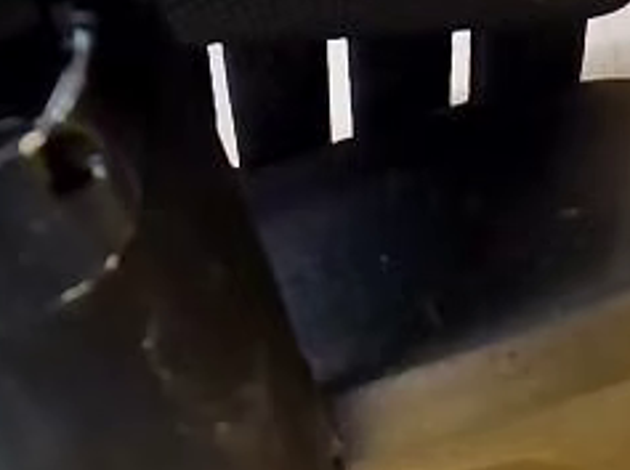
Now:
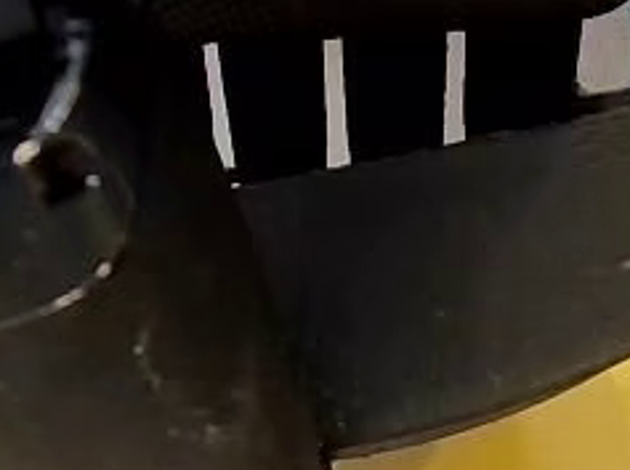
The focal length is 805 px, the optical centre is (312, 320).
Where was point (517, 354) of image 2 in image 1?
moved
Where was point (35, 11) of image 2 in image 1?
on the gripper
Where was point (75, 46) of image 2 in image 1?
on the gripper
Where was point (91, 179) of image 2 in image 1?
on the gripper
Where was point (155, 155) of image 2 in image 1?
on the gripper
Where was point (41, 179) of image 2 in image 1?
on the gripper
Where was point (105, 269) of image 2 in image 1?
on the gripper
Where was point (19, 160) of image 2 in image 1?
on the gripper
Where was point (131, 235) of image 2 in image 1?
on the gripper
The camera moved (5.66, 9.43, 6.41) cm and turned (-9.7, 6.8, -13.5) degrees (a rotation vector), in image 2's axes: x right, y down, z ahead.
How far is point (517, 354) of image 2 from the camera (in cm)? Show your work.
Match in image 1: it moved, so can't triangulate
Estimated depth ~ 8.5 cm
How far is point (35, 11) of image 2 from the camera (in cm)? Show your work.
Match in image 1: it moves with the camera, so can't triangulate
Estimated depth ~ 5.3 cm
